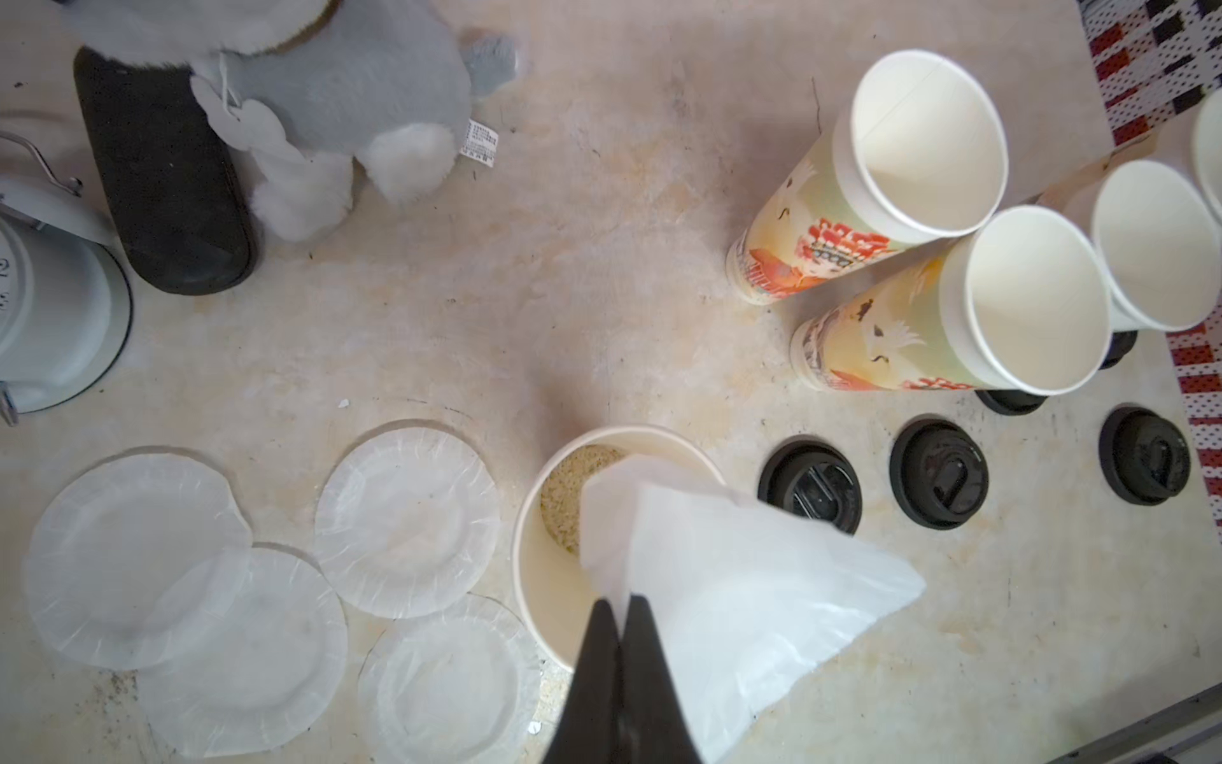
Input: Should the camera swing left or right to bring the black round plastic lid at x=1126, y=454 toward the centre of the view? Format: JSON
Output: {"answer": "right"}
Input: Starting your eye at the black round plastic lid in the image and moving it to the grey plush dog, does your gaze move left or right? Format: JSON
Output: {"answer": "left"}
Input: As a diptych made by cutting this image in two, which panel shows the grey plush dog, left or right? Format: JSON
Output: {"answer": "left"}
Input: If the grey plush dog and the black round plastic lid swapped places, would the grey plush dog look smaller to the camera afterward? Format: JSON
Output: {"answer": "yes"}
